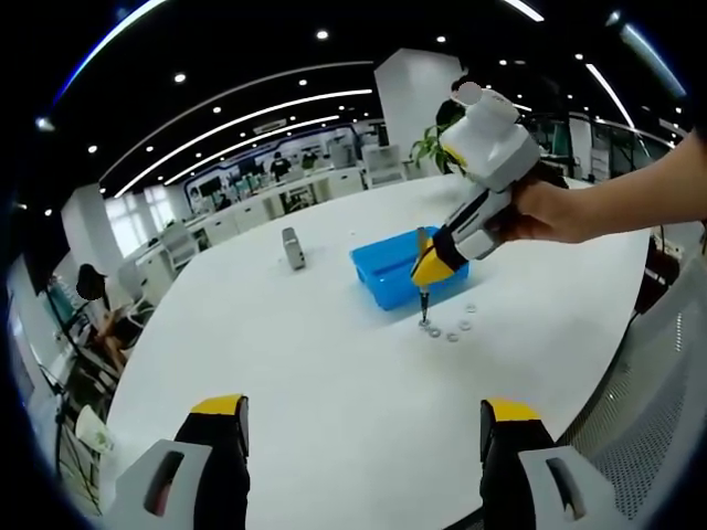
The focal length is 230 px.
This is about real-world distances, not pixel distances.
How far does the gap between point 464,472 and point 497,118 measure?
275 mm

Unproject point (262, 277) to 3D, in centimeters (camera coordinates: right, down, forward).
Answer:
(-24.2, -2.0, 50.5)

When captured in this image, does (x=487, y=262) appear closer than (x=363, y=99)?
Yes

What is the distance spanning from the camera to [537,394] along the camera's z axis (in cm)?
16.6

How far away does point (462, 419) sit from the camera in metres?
0.175

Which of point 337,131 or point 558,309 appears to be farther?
point 337,131

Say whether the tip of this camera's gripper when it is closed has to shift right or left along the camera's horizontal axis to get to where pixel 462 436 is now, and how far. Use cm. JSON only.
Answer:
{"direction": "right", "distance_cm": 8.0}

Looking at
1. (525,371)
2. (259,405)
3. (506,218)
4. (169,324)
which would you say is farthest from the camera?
(169,324)

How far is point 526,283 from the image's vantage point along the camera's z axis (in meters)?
0.304

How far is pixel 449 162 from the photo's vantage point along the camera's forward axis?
66.4cm

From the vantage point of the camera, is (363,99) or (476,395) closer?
(476,395)

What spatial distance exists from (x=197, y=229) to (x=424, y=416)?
3030 millimetres

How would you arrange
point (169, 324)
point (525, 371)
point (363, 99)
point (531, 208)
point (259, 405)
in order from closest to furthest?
point (531, 208) < point (525, 371) < point (259, 405) < point (169, 324) < point (363, 99)

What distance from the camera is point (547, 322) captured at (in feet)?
0.761

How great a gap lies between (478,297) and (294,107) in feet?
17.859

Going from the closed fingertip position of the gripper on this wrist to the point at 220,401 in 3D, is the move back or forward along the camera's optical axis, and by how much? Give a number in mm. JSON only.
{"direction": "back", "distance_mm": 32}

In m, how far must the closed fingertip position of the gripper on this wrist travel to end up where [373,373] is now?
0.132

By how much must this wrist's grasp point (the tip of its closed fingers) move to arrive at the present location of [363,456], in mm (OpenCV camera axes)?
(-6, 91, 50)

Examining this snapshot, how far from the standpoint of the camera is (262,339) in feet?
1.064

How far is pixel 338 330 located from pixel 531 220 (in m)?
0.268

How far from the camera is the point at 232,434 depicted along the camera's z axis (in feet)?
0.210

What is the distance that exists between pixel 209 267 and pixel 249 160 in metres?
5.001

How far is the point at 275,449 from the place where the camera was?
0.582ft

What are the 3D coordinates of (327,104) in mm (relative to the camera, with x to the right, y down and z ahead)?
(-847, -3969, 3901)

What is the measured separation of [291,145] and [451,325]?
5449 millimetres

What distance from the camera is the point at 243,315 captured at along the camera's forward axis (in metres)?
0.389

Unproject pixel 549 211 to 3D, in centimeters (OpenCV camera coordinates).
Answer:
(15.2, -6.2, 14.3)
